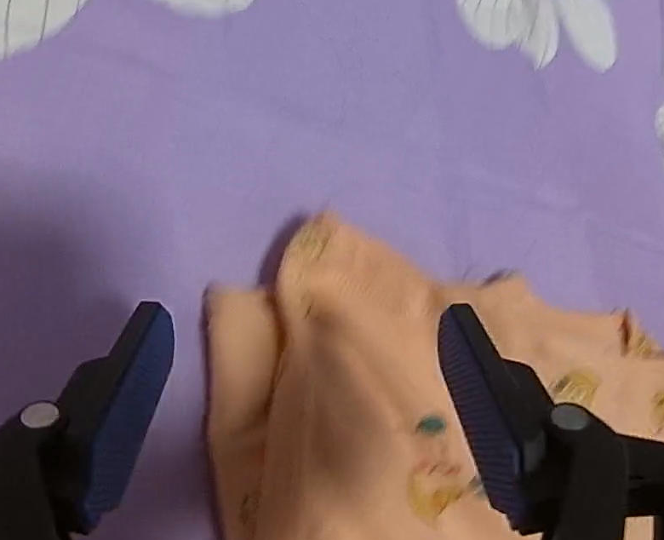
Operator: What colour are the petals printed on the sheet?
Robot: White
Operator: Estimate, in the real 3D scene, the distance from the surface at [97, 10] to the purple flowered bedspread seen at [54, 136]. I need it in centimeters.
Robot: 5.7
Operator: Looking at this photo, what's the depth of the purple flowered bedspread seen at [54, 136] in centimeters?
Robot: 14.9
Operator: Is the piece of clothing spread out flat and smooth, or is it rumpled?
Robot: Rumpled, with folds
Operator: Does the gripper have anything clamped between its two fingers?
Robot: No, its fingers are open over the cloth with nothing clamped between them.
